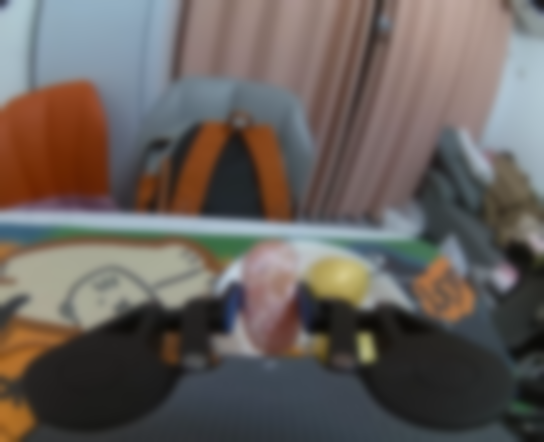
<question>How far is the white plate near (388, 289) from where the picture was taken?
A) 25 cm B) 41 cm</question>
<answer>A) 25 cm</answer>
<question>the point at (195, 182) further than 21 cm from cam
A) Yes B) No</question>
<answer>A) Yes</answer>
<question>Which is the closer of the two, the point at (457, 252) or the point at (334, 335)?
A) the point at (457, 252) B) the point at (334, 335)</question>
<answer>B) the point at (334, 335)</answer>
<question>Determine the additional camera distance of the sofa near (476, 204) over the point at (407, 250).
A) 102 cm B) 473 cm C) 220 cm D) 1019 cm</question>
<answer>A) 102 cm</answer>
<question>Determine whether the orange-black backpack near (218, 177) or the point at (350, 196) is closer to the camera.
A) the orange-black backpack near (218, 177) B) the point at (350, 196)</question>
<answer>A) the orange-black backpack near (218, 177)</answer>
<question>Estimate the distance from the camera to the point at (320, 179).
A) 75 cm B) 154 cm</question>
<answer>B) 154 cm</answer>
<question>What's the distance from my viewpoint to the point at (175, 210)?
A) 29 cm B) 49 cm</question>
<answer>B) 49 cm</answer>
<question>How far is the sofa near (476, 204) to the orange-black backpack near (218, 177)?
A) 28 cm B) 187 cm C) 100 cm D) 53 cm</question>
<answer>B) 187 cm</answer>
